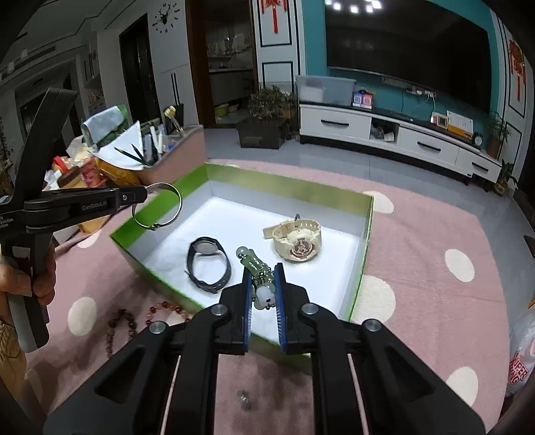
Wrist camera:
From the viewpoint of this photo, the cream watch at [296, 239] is 0.23 m away.
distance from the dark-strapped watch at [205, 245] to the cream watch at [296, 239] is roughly 0.12 m
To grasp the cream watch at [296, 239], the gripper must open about 0.06 m.
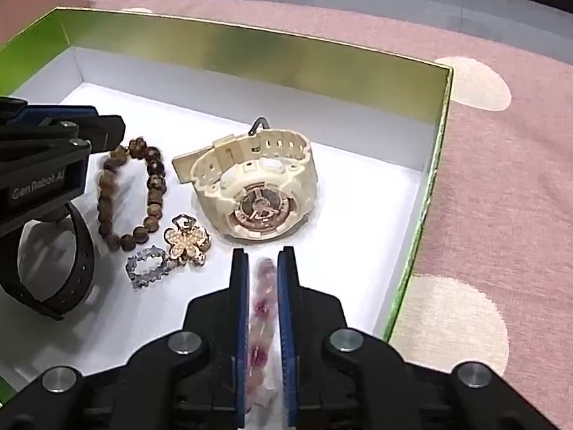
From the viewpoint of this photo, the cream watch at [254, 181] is 0.18 m away.
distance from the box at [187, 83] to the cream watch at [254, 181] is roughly 0.11 m
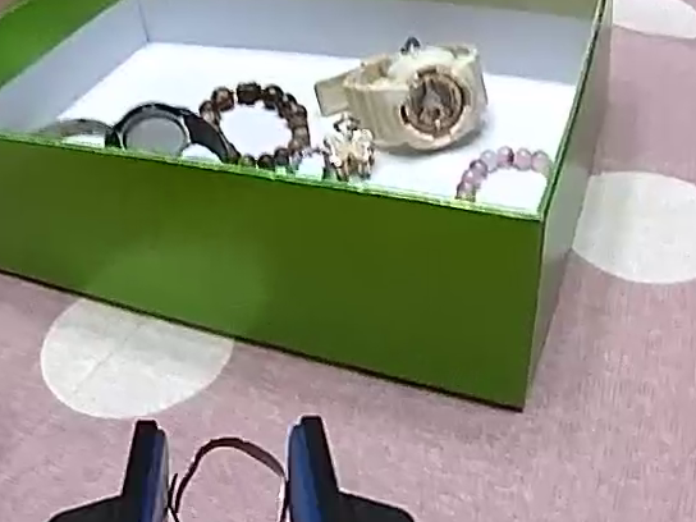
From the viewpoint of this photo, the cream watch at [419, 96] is 0.32 m away.
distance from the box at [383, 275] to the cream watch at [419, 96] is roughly 0.13 m
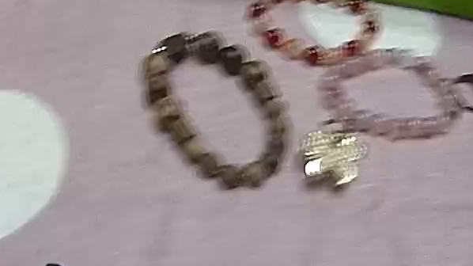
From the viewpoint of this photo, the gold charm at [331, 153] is 0.18 m away.
